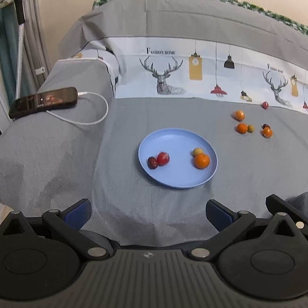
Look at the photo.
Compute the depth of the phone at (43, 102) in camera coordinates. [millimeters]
315 millimeters
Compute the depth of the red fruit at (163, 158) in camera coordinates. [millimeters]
418 millimeters
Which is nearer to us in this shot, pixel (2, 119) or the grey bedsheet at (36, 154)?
the grey bedsheet at (36, 154)
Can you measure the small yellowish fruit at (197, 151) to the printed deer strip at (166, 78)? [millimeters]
426 millimeters
